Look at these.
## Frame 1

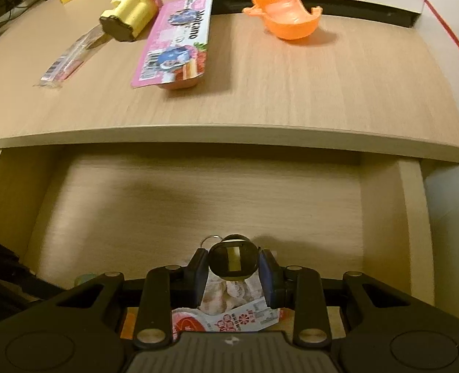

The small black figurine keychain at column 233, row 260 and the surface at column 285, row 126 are 7 cm apart.
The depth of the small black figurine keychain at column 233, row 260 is 13 cm.
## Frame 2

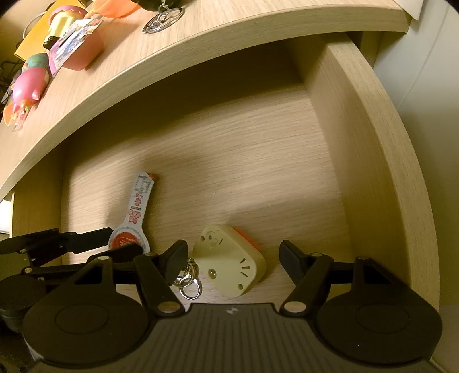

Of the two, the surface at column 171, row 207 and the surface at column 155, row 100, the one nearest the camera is the surface at column 171, row 207.
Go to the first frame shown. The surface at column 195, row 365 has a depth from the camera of 5 cm.
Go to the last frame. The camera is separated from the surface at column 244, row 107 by 19 cm.
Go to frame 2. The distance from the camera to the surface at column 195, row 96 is 21 cm.
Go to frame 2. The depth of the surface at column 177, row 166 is 20 cm.
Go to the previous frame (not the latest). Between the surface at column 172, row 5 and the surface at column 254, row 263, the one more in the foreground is the surface at column 254, row 263.
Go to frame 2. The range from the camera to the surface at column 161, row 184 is 20 cm.
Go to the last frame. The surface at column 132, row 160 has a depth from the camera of 21 cm.
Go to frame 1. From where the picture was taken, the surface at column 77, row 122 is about 17 cm away.
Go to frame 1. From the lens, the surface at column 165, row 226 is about 26 cm away.
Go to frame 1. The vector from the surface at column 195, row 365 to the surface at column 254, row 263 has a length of 8 cm.
